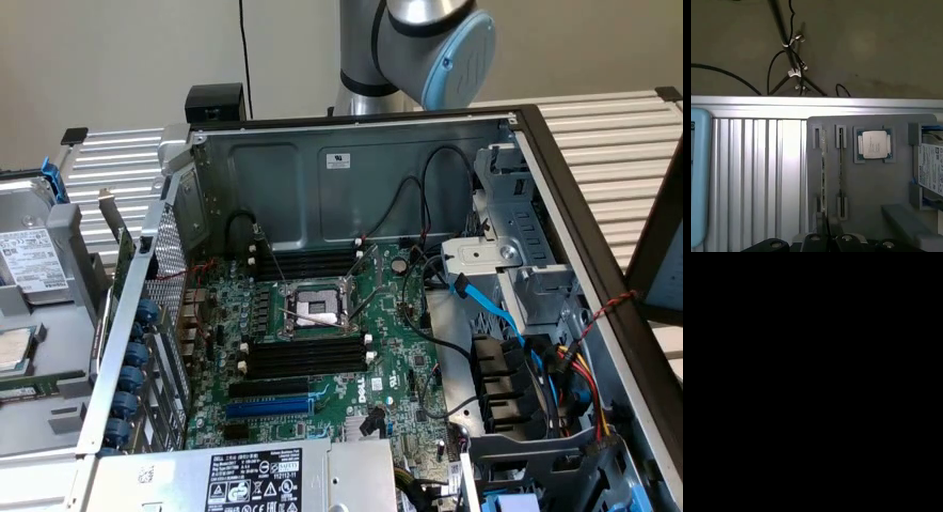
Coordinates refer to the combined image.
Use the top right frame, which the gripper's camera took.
Tell me if the slatted table near (759, 176) is beyond 300 millimeters from the camera. (yes/no)

yes

For this image, determine the depth of the loose processor near (875, 144).

approx. 366 millimeters

Find the real distance, not the image one, between the slatted table near (759, 176) and the loose processor near (875, 144).

approx. 192 millimeters

How far does the grey parts holder near (874, 194) lie from the point of view of this shot?

approx. 378 millimeters

Compute the depth of the spot at pixel (795, 1) in camera coordinates.

approx. 1258 millimeters

Tell me which of the spot at pixel (816, 64) and the spot at pixel (790, 198) is more distant from the lens.

the spot at pixel (816, 64)

Tell me if the spot at pixel (865, 86) is farther away than the spot at pixel (898, 165). (yes/no)

yes

How far from the camera would you say the spot at pixel (764, 190) is?

approx. 382 millimeters

